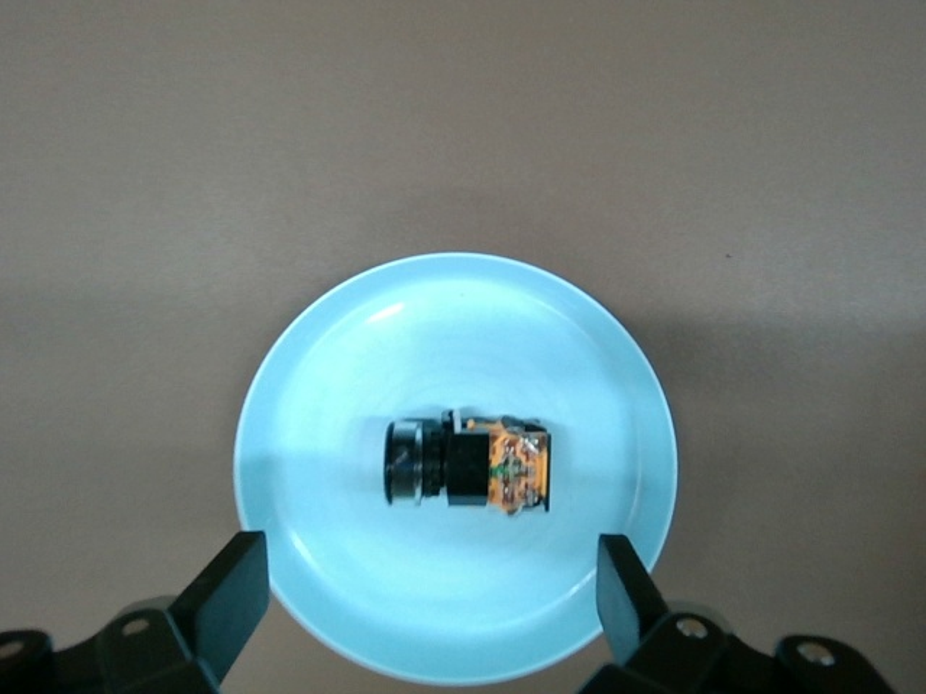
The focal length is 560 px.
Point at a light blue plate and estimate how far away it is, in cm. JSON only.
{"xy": [436, 593], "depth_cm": 25.2}
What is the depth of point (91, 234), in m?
0.244
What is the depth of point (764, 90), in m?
0.239
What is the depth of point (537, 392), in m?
0.242
